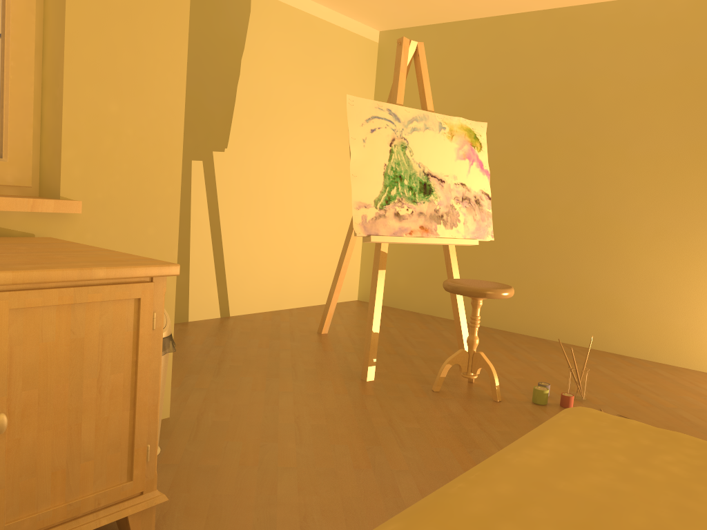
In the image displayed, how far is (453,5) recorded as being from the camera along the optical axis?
4531 millimetres

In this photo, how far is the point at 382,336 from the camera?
4197 mm

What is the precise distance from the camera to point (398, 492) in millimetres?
1951

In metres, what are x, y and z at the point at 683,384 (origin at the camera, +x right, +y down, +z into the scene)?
(1.92, 0.69, 3.57)

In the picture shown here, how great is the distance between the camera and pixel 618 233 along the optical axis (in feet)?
13.8

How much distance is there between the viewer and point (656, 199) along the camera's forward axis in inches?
159

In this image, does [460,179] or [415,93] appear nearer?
[460,179]

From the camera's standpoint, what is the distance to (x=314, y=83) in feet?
15.8

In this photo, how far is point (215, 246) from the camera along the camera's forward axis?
4.27 metres

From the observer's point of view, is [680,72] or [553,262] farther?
[553,262]

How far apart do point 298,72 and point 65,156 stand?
2.97m

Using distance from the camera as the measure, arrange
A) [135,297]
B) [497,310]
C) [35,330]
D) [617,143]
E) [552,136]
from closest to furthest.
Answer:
1. [35,330]
2. [135,297]
3. [617,143]
4. [552,136]
5. [497,310]

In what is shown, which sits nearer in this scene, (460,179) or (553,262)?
(460,179)

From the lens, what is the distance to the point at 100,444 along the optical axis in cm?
144

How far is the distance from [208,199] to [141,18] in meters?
2.11

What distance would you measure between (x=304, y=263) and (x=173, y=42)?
9.54ft

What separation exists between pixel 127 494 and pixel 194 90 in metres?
3.03

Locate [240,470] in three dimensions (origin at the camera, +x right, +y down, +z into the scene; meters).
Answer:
(-0.37, 0.68, 2.01)

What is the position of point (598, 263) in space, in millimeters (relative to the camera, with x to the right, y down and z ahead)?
(1719, -12, 4289)

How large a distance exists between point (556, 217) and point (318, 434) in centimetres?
283

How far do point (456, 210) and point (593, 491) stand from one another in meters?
2.50

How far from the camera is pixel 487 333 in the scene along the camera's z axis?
4.58 m

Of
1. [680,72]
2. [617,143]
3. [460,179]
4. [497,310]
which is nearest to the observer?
[460,179]
